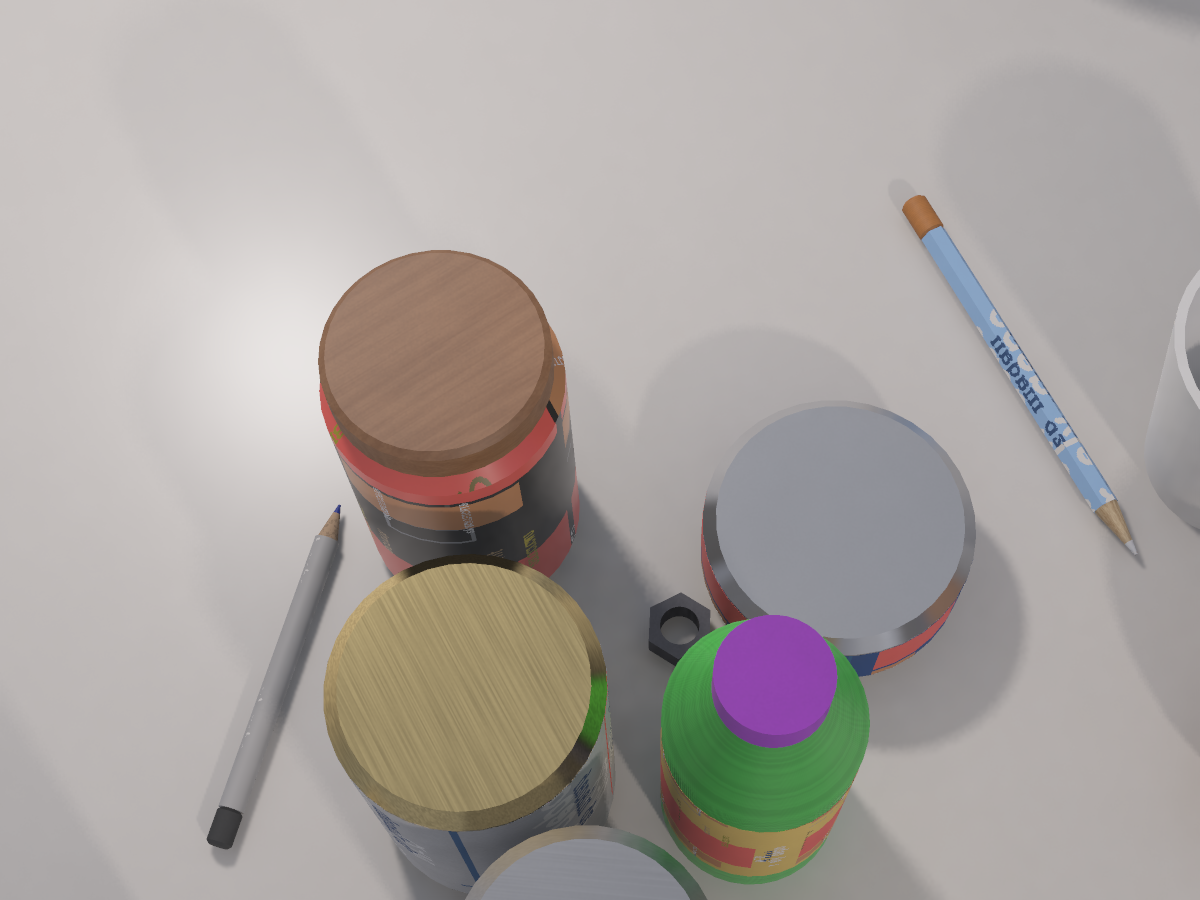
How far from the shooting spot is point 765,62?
0.669m

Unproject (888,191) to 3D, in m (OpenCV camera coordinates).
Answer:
(0.103, -0.092, 0.646)

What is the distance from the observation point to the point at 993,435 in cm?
60.8

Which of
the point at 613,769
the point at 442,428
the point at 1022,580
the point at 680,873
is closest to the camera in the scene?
the point at 680,873

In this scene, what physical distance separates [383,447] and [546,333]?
5.4 centimetres

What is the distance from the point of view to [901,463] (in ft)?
1.860

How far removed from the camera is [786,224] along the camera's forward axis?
0.642 metres

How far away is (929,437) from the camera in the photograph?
573mm

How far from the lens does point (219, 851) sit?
561 millimetres

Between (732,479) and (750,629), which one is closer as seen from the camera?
(750,629)

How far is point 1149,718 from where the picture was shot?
56.9 centimetres

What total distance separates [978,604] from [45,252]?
0.348m

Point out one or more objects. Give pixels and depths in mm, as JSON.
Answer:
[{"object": "pencil", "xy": [1017, 367], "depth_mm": 608}, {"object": "bottle", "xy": [759, 747], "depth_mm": 447}]

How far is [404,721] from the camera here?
0.462 meters

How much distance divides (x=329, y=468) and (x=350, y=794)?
11.1 cm

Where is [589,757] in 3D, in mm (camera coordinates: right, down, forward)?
(-3, 79, 463)

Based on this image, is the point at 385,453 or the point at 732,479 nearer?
the point at 385,453

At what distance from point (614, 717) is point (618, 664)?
17 mm
